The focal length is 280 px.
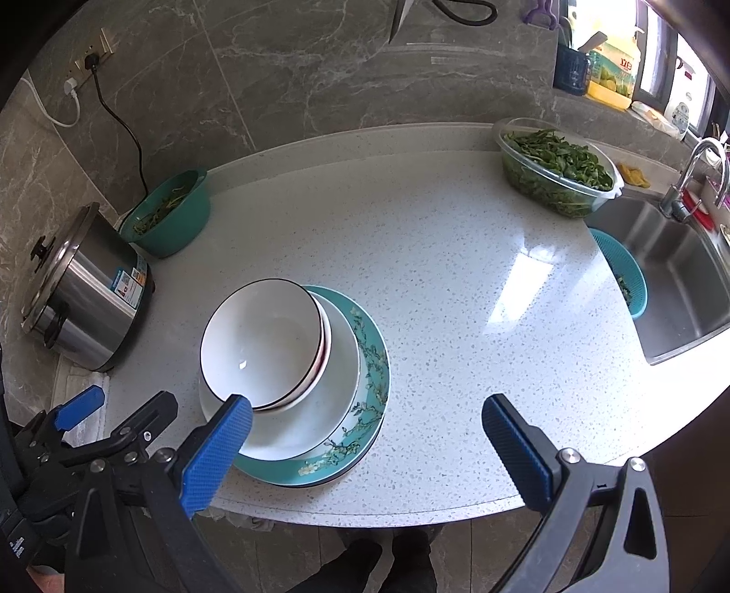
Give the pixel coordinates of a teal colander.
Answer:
(621, 278)

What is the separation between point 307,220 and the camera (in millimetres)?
461

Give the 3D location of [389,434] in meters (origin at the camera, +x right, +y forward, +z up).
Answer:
(0.031, 0.292, -0.139)

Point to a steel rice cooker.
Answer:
(87, 292)

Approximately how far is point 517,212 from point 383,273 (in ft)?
0.886

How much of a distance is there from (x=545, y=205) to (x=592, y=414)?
0.359 metres

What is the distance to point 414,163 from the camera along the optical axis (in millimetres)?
499

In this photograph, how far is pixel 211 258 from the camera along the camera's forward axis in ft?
1.510

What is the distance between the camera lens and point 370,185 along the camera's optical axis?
483mm

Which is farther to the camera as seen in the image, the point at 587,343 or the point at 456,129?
the point at 456,129

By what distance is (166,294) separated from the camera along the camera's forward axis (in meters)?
0.442

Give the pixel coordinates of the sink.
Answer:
[675, 274]

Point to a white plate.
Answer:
[320,411]

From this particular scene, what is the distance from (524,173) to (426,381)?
1.229 feet

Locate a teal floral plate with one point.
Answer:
(370,397)

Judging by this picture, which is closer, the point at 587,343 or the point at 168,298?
the point at 587,343

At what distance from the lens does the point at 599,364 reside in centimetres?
27.9

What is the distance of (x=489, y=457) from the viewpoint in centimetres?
26.0

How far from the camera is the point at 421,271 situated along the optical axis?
1.257 ft

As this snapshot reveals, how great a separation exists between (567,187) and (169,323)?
0.692 metres

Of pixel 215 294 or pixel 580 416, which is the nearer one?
pixel 580 416

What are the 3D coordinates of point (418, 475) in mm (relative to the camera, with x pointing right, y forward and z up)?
(61, 263, -179)
